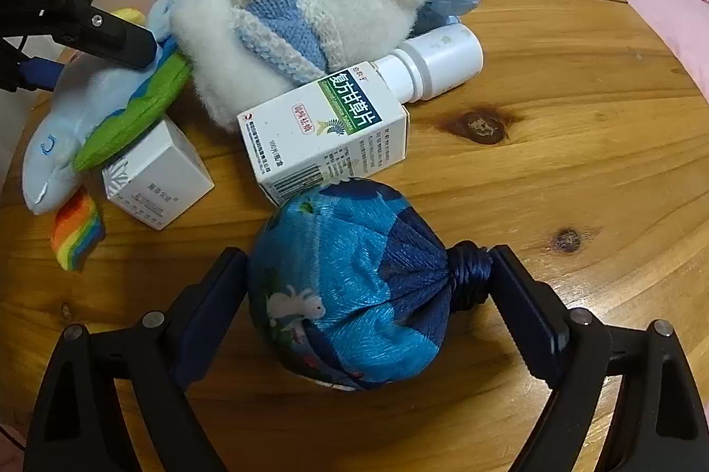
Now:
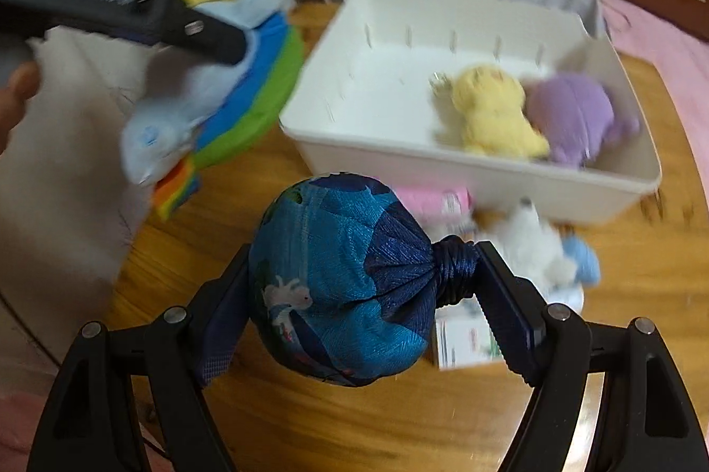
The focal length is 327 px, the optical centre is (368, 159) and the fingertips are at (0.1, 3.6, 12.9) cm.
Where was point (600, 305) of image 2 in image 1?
[515, 67]
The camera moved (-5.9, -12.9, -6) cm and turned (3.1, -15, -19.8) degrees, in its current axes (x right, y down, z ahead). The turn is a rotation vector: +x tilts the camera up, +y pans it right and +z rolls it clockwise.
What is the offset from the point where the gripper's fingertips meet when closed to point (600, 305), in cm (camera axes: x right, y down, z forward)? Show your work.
Match in image 1: (515, 67)
Lens distortion: too large to triangulate
Depth by eye ≈ 20.2 cm
Right of the camera ≈ 19.6 cm
Down from the camera ≈ 12.3 cm
From the fingertips = (right, down, depth) - fingertips = (19.6, 12.3, 20.2) - (0.1, 3.6, 12.9) = (19.5, 8.7, 7.3) cm
Would closing now pinch that exact spot? no
